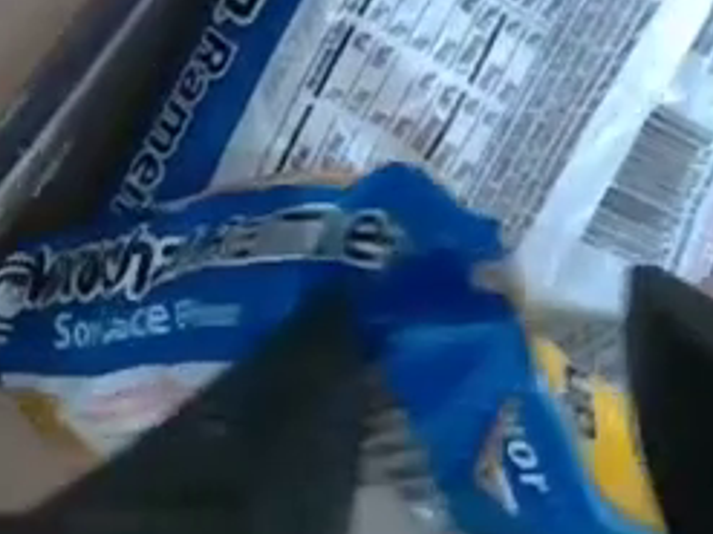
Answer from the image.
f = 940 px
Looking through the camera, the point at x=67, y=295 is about 158 millimetres away.
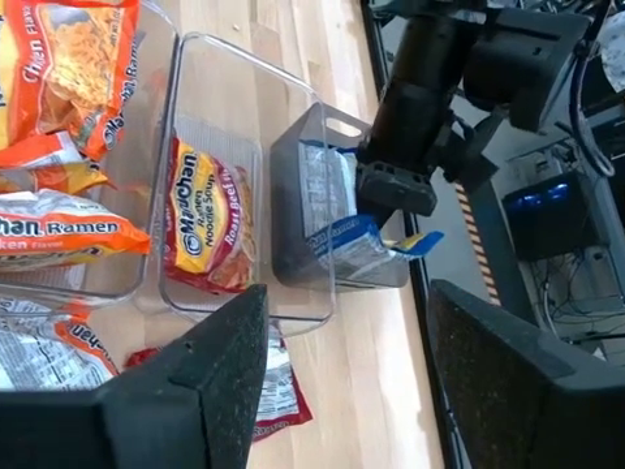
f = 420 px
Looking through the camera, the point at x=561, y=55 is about 271 millimetres away.
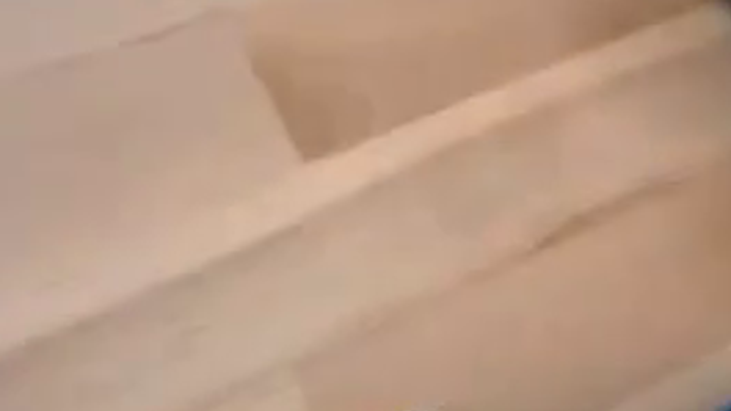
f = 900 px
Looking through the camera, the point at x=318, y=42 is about 252 millimetres away.
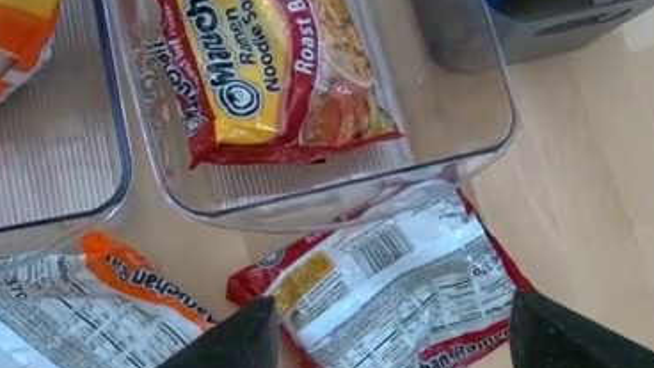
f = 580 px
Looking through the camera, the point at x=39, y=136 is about 324 millimetres away.
